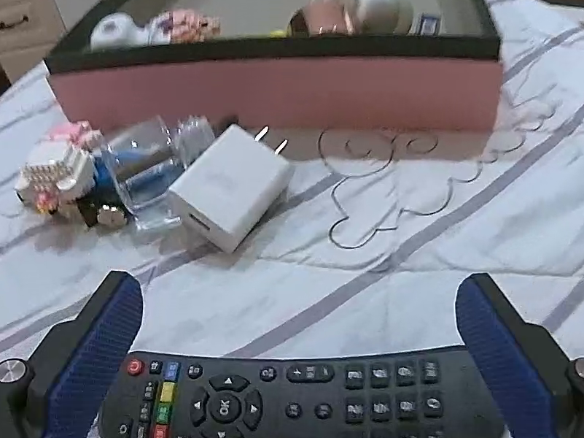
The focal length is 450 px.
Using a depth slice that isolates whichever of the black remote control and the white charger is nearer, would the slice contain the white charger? no
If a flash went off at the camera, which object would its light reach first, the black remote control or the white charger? the black remote control
